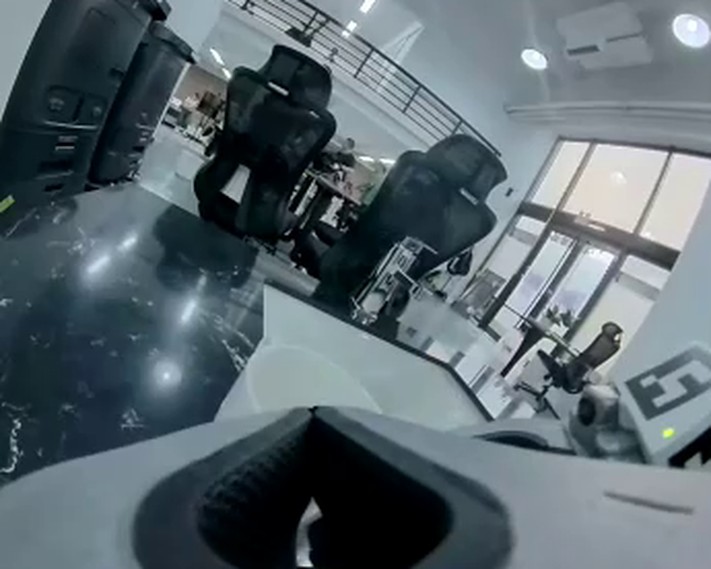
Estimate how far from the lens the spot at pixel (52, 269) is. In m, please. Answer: Somewhere near 0.18 meters.
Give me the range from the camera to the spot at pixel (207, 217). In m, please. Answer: Looks like 1.28 meters.
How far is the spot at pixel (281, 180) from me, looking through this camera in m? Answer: Close to 1.25 meters.
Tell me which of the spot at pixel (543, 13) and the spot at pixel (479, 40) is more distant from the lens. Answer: The more distant is the spot at pixel (479, 40).
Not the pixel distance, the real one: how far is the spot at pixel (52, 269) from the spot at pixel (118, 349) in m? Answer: approx 0.10 meters
